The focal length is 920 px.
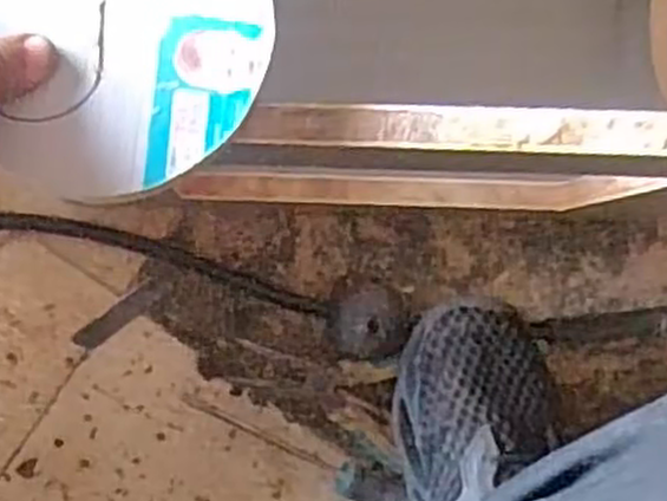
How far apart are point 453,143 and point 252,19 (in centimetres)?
10.0

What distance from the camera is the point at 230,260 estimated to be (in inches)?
25.79

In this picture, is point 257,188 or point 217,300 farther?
point 217,300

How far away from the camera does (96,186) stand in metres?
0.36

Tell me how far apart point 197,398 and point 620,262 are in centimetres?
31.1

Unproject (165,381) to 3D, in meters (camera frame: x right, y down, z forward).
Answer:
(-0.118, 0.093, 0.640)

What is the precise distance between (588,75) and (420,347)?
0.769 feet

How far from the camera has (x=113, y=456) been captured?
0.63 metres

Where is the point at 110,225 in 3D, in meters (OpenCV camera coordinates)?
(-0.159, -0.018, 0.638)

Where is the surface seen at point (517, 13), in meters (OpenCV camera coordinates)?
(0.127, -0.168, 0.685)

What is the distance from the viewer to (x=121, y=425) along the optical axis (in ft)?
2.08

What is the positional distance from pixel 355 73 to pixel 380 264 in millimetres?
142

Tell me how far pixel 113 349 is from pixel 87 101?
31.4cm

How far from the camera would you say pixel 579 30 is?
2.246 ft

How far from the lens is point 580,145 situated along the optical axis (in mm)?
408

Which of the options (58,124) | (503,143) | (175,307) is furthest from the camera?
(175,307)

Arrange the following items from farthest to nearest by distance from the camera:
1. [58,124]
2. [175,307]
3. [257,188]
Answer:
[175,307], [257,188], [58,124]

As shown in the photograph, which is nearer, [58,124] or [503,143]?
[58,124]

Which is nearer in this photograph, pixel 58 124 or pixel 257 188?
pixel 58 124

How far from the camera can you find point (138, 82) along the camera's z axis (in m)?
0.36

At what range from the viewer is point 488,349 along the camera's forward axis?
61.7cm

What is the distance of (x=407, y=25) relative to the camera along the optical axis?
2.240 feet

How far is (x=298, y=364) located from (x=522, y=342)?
14.7cm
